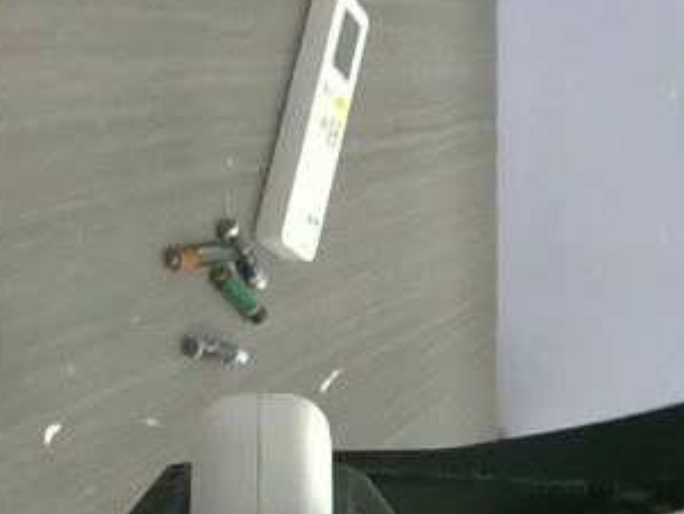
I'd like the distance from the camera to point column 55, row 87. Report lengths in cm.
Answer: 39.7 cm
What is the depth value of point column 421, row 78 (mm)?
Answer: 699 mm
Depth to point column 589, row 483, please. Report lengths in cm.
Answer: 23.2 cm
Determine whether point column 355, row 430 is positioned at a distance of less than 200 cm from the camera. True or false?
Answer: True
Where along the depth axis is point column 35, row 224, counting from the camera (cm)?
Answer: 38.8 cm
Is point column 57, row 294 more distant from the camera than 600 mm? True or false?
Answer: False
